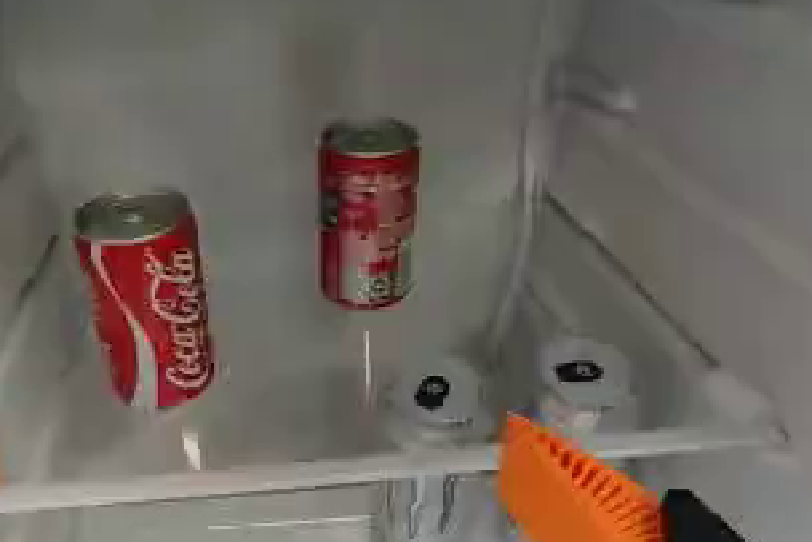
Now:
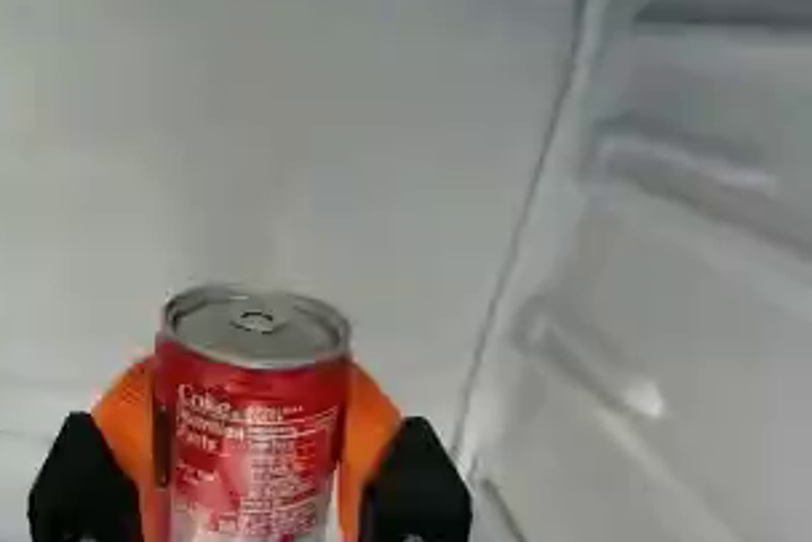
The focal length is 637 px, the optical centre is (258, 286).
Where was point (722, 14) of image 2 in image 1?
out of view
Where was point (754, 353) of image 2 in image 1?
[675, 54]
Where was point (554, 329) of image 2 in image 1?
[569, 79]
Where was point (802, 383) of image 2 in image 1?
[696, 62]
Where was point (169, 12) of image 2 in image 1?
out of view
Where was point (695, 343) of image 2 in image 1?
[649, 58]
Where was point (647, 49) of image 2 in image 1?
out of view
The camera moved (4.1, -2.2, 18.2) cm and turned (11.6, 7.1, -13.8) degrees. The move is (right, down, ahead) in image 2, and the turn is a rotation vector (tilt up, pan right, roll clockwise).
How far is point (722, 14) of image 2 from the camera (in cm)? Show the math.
In image 1: out of view, so can't triangulate
Depth: about 22.1 cm
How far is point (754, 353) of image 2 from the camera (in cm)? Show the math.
In image 1: (675, 54)
Lens distortion: small
With the camera's turn undone = (675, 54) rotated by (-11.6, -7.1, 13.8) degrees = (582, 286)
Disparity in x = 582 - 754 = -172 px
Pixels from centre = 582 - 258 = 324 px
Depth = (focal length * move right - pixels from centre * move ahead) / disparity = (637 * 4.1 - 324 * 18.2) / (-172) = (2611.7 - 5896.8) / (-172) = -3285.1 / (-172) = 19.1 cm
